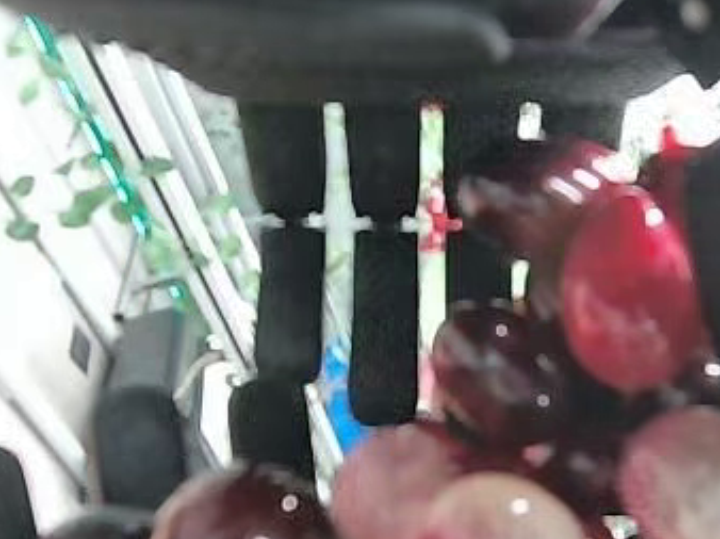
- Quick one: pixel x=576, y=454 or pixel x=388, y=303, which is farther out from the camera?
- pixel x=388, y=303
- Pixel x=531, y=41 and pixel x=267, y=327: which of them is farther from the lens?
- pixel x=267, y=327
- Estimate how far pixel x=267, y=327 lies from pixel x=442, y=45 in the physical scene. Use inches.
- 3.3 inches
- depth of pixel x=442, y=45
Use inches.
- 2.5 inches
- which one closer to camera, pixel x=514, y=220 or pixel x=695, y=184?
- pixel x=695, y=184
